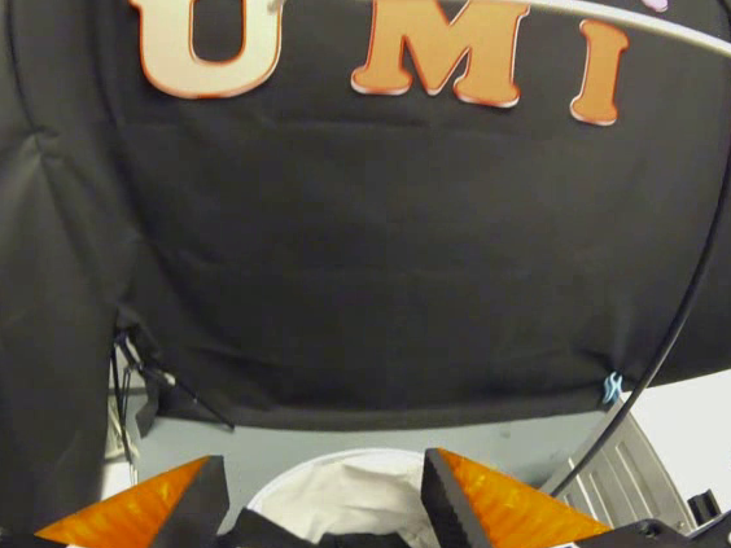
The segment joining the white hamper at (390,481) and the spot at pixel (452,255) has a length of 58.3 cm.
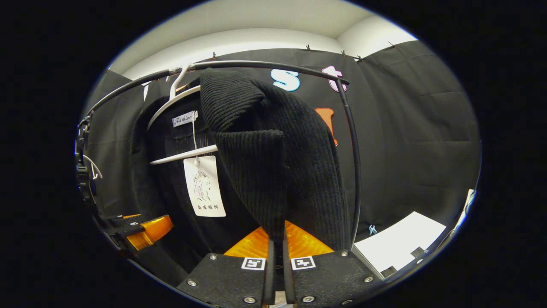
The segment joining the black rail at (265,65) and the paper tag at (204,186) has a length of 30.2 cm.
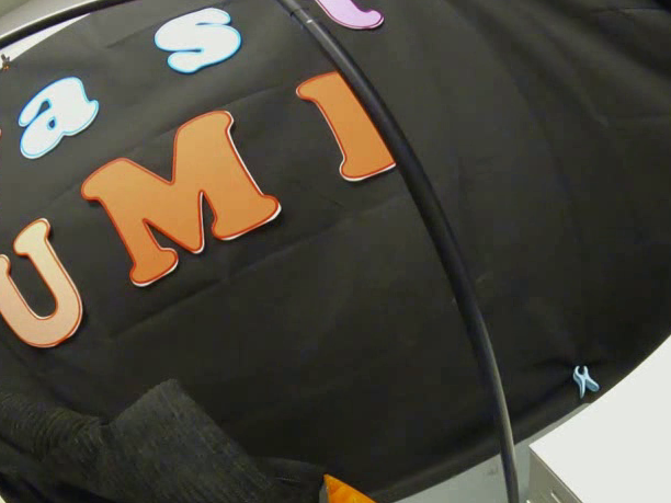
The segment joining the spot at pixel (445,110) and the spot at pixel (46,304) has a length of 119.1 cm.
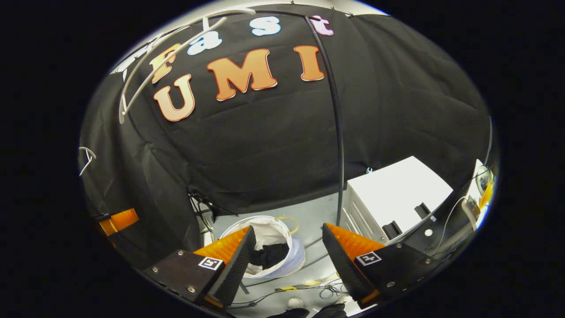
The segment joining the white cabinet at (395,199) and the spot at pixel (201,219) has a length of 153.2 cm.
